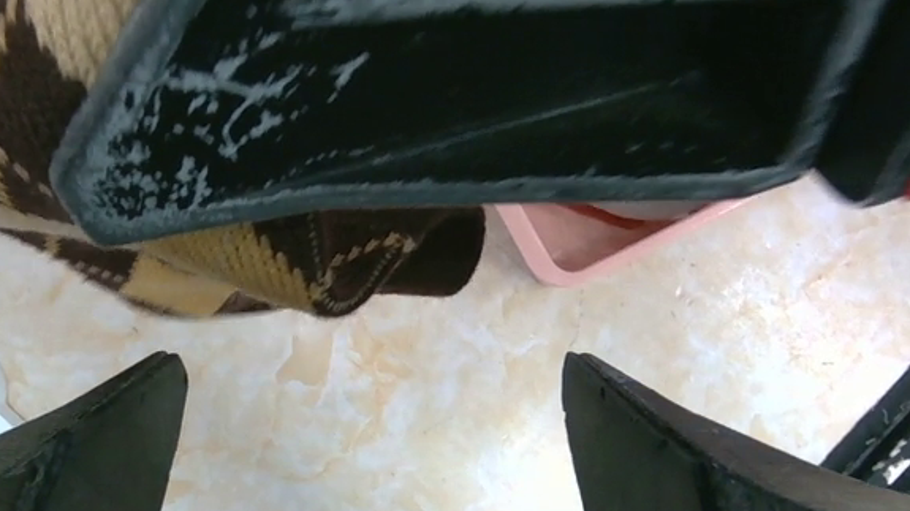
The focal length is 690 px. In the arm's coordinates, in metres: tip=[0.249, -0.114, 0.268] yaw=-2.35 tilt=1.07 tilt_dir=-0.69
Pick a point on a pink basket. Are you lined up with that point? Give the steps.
Pink basket: at (570, 246)
Where the gripper would land, going straight down: (437, 401)
Offset right in the picture ≈ 0.076 m
Offset up in the picture ≈ 0.085 m
Picture right, in the arm's axes = (cos(yaw), sin(yaw)) = (cos(-2.35), sin(-2.35)) = (-0.703, -0.711)
Picture up, in the arm's axes = (-sin(yaw), cos(yaw)) = (0.711, -0.703)
Move = offset right × picture right + offset up × picture up = 0.076 × (-0.703, -0.711) + 0.085 × (0.711, -0.703) = (0.007, -0.114) m
New position = tip + move = (0.249, -0.114) + (0.007, -0.114) = (0.256, -0.228) m
Distance to move = √(0.007² + (-0.114)²) = 0.114 m
Lined up (within 0.02 m)? 0.114 ≥ 0.02, so no
